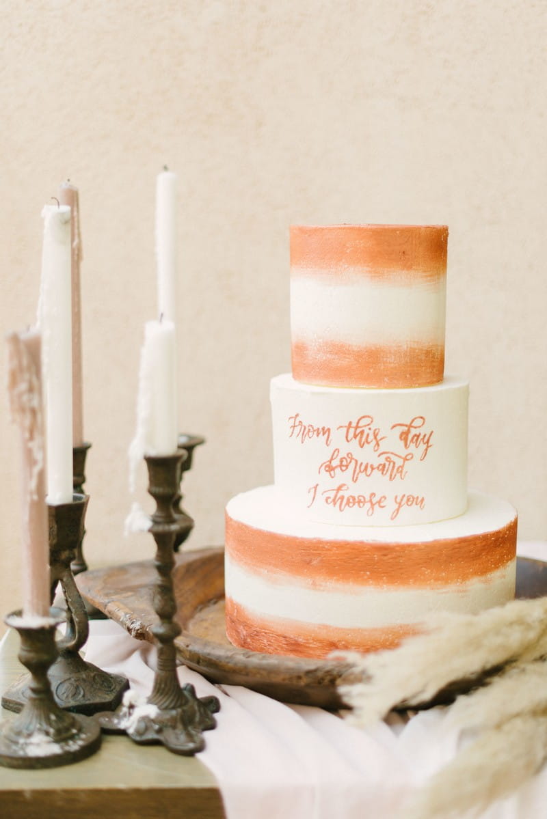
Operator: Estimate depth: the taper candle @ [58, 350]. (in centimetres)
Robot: Somewhere near 109.0 centimetres.
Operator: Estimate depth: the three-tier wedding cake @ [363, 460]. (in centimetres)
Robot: Somewhere near 118.3 centimetres.
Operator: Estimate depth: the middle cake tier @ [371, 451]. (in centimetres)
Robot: Somewhere near 118.1 centimetres.
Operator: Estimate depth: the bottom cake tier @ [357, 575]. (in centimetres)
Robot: Somewhere near 115.8 centimetres.
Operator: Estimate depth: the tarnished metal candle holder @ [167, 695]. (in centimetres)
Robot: Somewhere near 108.6 centimetres.
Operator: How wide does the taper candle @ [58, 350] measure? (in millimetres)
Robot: 20 millimetres, roughly.
